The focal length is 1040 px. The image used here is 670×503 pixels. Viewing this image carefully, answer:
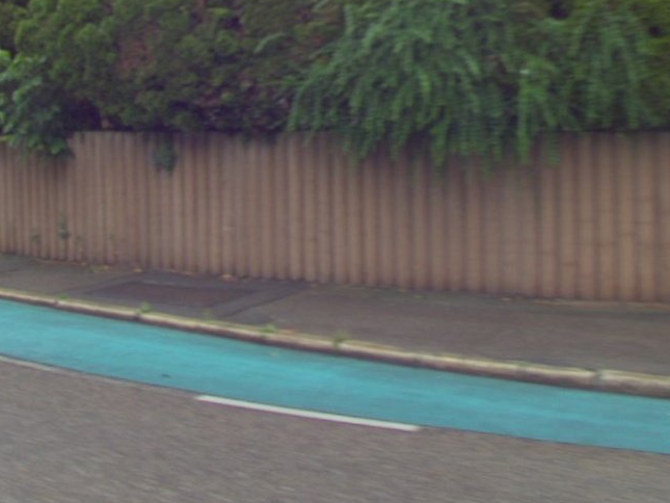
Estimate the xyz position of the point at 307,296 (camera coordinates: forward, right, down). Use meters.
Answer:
(10.89, -0.30, 0.45)

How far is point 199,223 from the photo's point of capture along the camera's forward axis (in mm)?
11762

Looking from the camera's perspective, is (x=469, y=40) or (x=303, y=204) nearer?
(x=469, y=40)

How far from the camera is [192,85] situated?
10810 mm

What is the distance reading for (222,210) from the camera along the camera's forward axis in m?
11.6

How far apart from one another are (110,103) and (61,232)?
79.5 inches

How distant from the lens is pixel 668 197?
998 cm

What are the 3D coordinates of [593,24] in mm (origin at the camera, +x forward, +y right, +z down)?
(9388, 2277, -1968)

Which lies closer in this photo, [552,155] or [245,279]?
[552,155]

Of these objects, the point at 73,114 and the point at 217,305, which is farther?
the point at 73,114

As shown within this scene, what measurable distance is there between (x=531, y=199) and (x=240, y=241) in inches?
127

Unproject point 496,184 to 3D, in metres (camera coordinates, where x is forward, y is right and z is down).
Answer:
(10.20, 1.52, -0.64)

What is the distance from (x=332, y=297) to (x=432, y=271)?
1057mm

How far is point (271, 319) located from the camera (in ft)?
32.0

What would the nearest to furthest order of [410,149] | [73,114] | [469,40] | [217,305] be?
1. [469,40]
2. [410,149]
3. [217,305]
4. [73,114]

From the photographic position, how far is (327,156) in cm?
1092

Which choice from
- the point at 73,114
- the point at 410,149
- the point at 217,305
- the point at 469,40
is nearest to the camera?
the point at 469,40

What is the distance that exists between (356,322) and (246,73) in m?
2.90

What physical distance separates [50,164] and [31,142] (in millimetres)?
356

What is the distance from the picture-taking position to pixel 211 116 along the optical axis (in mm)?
11021

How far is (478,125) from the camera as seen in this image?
391 inches

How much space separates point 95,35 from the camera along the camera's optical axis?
11364 millimetres

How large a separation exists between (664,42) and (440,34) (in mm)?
1979
